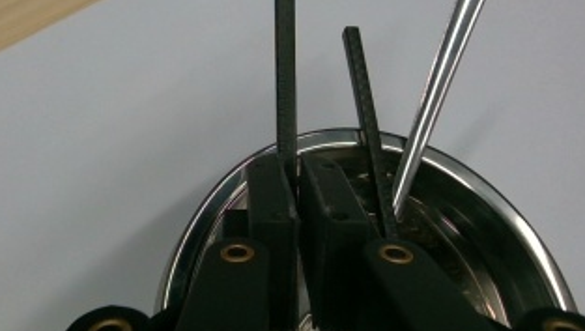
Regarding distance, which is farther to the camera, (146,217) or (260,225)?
(146,217)

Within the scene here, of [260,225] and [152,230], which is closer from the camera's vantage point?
[260,225]

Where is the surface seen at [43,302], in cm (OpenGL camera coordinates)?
(-10.2, -5.6, -15.8)

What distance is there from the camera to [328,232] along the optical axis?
3.08 inches

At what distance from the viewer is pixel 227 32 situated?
9.16 inches

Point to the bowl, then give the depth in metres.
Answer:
[503,217], 0.159 metres

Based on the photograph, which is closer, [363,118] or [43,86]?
[363,118]

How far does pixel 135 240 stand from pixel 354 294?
0.414 ft

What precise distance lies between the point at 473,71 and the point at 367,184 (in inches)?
5.64

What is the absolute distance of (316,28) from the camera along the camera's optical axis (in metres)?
0.246

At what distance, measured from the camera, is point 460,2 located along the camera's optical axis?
0.152 metres

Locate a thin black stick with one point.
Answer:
(283,49)

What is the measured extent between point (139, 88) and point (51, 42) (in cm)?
5.8

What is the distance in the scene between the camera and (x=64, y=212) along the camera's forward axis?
174 millimetres

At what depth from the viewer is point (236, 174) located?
135 millimetres

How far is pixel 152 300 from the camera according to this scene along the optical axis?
0.167 m

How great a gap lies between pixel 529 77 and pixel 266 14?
0.167 metres

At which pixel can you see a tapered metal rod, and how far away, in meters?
(443,66), 0.154 meters

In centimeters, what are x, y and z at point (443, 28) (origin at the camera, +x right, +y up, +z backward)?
(9.5, 8.7, -26.6)

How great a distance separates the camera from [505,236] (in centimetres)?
15.9
